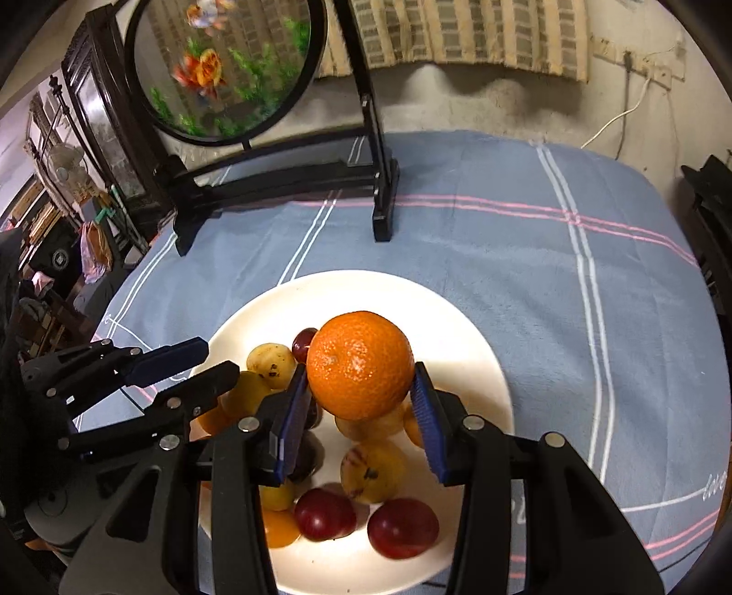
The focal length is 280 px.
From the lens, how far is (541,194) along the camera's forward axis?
266 millimetres

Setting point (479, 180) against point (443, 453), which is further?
point (479, 180)

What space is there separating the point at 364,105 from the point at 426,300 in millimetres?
202

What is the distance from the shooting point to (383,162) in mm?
290

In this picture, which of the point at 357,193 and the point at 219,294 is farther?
the point at 357,193

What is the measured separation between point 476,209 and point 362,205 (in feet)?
0.472

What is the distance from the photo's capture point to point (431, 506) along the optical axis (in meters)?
0.139

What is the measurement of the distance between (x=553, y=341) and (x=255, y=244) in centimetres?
34.6

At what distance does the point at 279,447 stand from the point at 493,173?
0.369m

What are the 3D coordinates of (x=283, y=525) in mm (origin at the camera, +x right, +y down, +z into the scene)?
(-49, 143, 129)

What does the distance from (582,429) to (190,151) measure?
156.9 cm

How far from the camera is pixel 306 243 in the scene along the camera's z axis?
1.074 feet

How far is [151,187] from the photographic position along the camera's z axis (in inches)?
42.62

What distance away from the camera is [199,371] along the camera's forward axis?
21.3 centimetres

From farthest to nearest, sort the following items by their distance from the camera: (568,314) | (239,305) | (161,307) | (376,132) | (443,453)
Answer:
(161,307), (239,305), (376,132), (568,314), (443,453)

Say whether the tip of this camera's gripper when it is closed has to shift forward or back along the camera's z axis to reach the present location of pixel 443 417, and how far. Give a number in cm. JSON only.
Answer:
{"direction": "back", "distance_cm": 5.2}

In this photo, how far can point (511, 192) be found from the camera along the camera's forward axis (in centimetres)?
28.1

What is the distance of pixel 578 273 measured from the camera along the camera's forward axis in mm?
203

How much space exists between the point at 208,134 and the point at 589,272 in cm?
47.1

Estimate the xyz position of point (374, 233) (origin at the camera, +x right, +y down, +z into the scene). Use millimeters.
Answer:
(14, -71, 300)

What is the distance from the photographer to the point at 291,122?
90.4 cm

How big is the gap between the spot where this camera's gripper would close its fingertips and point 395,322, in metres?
0.095

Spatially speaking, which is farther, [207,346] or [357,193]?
[357,193]

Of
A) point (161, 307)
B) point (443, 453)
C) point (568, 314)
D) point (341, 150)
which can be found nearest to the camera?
point (443, 453)

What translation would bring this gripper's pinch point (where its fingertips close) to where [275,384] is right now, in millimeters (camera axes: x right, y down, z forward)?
(-64, 26, 62)

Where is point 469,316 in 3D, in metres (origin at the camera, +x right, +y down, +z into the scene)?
(0.087, 0.014, 0.218)

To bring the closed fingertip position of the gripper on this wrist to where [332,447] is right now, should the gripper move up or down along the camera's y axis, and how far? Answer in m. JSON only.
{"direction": "down", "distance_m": 0.069}
